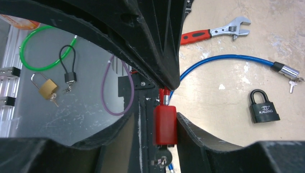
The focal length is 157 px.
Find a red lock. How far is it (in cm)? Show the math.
Location: (164, 130)
Edges: (165, 88), (165, 144)
Size in the image = 144 - 88 = 56 px
Actual size ~ 4.5 cm
Distance = focal length * actual size / size in the image = 157 * 4.5 / 56 = 12.6 cm
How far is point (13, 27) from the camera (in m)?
0.63
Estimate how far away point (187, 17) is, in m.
0.53
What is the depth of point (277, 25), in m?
0.47
